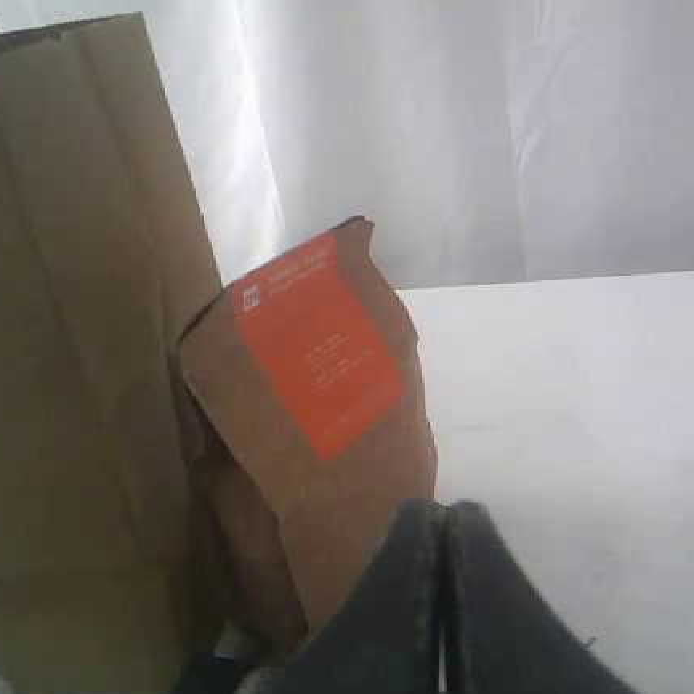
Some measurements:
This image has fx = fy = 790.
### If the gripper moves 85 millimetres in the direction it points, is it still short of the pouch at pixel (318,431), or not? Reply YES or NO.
YES.

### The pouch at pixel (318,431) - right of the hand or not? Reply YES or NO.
NO.

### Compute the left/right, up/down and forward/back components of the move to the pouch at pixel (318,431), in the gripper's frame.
Left: 50 millimetres, down: 76 millimetres, forward: 201 millimetres.

